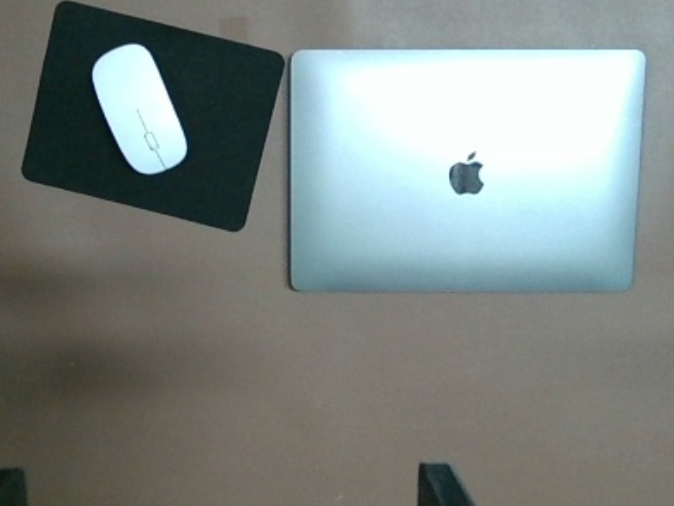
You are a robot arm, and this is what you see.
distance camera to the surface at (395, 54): 57.0 centimeters
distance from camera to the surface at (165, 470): 62.2 centimeters
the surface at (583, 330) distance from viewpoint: 62.7 centimeters
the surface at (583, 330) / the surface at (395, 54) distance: 30.0 centimeters
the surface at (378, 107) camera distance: 57.5 centimeters
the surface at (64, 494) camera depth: 62.0 centimeters
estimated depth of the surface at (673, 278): 62.5 centimeters
